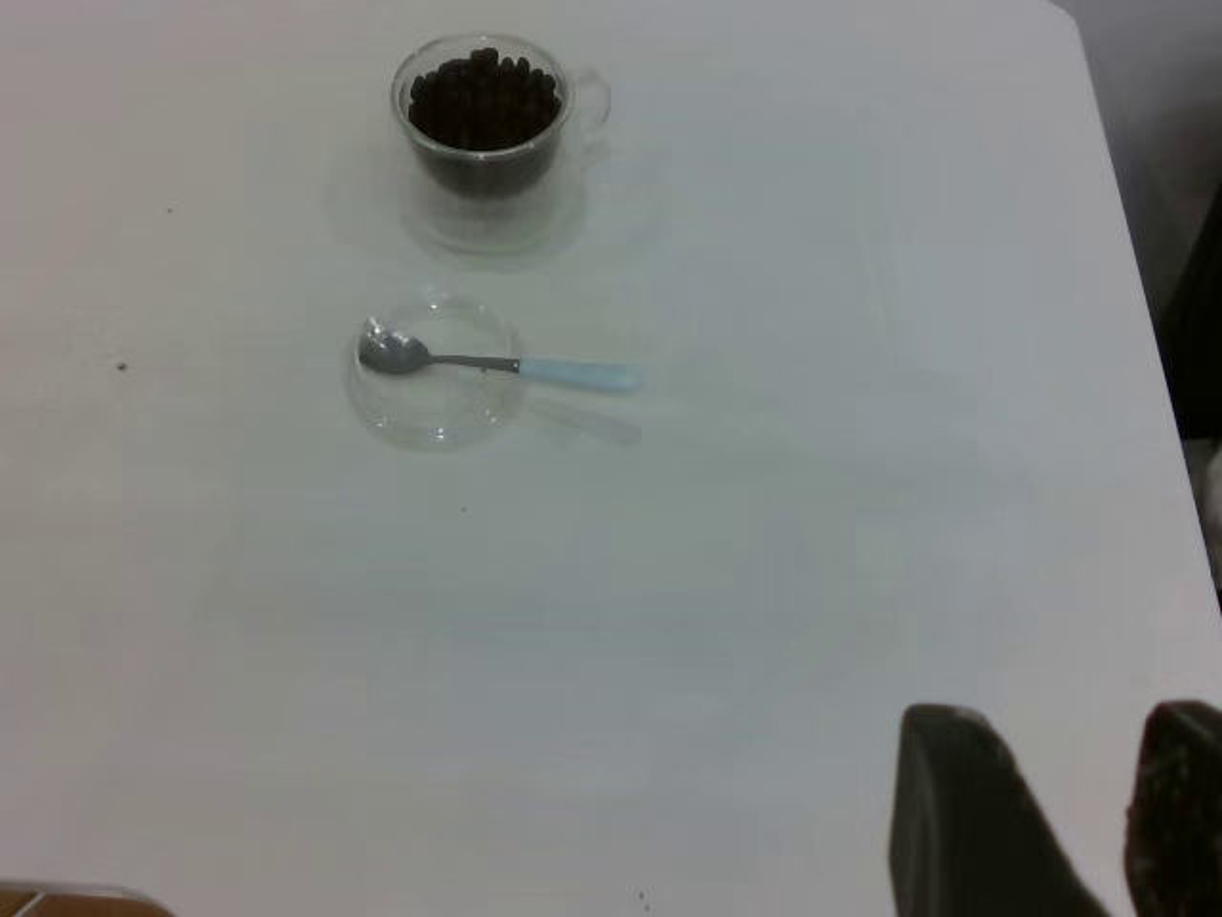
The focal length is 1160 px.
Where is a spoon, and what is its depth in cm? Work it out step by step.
Location: (388, 352)
Endpoints: (359, 343), (627, 392)
Span in the image = √((627 − 359)² + (392 − 343)²) = 272 px
True span ≈ 13.2 cm
Depth = focal length × true span ÷ span in the image = 1160 × 13.2 ÷ 272 = 56.3 cm
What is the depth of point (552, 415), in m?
0.552
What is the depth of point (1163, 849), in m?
0.121
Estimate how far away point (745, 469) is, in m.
0.539
